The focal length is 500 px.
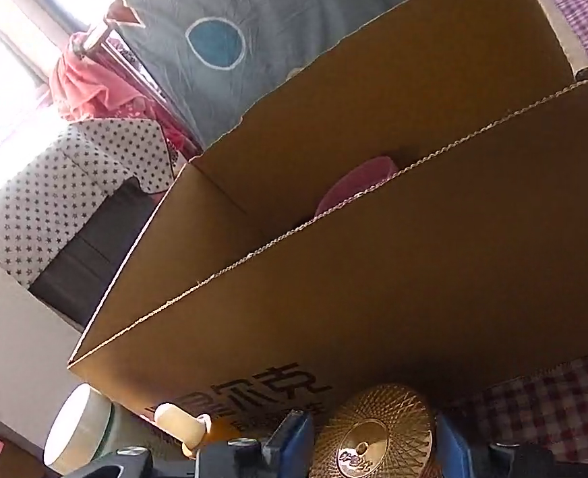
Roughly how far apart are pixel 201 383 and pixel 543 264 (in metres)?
0.169

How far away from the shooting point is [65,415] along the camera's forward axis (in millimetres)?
239

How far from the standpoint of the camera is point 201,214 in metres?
0.395

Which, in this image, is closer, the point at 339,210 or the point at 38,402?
the point at 339,210

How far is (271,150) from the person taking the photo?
1.266ft

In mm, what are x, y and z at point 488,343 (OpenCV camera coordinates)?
(69, 37, 167)

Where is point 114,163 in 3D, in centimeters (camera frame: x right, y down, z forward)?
(-46.3, -20.0, 123.3)

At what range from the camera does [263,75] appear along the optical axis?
5.422 feet

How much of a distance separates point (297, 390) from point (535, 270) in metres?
0.123

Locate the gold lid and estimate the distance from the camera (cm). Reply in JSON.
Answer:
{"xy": [377, 467], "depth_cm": 13.7}

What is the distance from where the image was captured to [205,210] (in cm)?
40.0

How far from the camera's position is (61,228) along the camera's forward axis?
1.140 metres

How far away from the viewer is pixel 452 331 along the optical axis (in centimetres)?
16.7

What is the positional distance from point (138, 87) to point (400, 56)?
1748 millimetres

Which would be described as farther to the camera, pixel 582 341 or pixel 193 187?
pixel 193 187

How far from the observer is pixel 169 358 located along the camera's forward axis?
0.225 metres

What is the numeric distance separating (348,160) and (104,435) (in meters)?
0.251

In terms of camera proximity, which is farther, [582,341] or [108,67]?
[108,67]
